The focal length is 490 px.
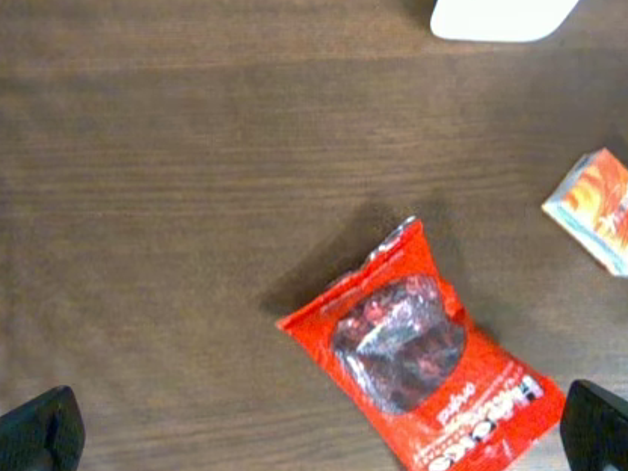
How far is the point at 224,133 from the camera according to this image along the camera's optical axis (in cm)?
34.8

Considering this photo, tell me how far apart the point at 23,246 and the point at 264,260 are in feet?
0.542

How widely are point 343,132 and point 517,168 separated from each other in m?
0.128

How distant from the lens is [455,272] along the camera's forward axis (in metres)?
0.342

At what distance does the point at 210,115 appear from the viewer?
0.349 metres

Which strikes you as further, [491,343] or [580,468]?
[491,343]

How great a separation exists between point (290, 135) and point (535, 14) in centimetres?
18.4

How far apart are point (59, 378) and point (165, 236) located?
4.63 inches

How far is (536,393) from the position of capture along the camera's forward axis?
0.297 metres

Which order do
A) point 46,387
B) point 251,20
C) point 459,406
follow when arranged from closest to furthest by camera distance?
point 459,406, point 46,387, point 251,20

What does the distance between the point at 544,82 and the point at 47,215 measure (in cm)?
36.7

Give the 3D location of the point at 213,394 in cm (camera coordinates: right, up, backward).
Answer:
(-6.8, -10.8, -33.2)

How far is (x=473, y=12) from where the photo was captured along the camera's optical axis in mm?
326

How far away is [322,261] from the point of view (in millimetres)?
341

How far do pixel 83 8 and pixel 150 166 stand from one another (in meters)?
0.126

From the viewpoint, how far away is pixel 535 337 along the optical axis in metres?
0.339

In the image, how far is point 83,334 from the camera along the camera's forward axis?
33.4cm

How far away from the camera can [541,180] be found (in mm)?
349

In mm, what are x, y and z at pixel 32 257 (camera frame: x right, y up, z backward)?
(-192, -15, -338)

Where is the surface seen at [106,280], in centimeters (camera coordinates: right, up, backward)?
(-14.2, -3.0, -33.7)

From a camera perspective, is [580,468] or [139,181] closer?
[580,468]

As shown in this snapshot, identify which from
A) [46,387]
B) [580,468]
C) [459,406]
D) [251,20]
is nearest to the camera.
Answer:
[580,468]

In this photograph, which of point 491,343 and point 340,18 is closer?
point 491,343
